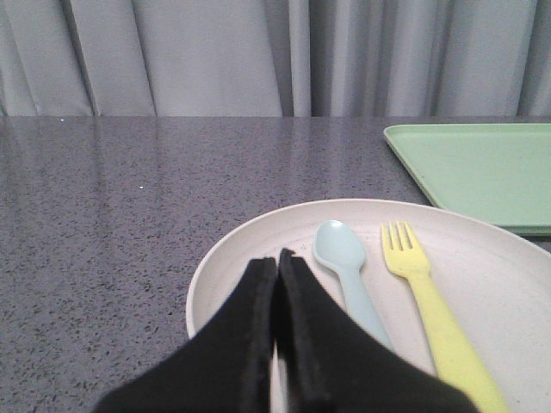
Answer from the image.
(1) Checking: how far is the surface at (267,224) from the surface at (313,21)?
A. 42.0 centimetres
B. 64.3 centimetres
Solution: A.
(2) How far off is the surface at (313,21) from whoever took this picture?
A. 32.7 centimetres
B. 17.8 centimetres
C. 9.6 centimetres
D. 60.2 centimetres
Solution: D.
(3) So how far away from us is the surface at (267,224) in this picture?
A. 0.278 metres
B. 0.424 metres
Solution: A.
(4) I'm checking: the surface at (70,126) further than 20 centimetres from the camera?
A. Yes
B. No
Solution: A.
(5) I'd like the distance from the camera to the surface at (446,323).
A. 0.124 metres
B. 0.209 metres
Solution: B.
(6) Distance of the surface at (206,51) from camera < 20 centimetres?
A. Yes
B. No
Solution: B.
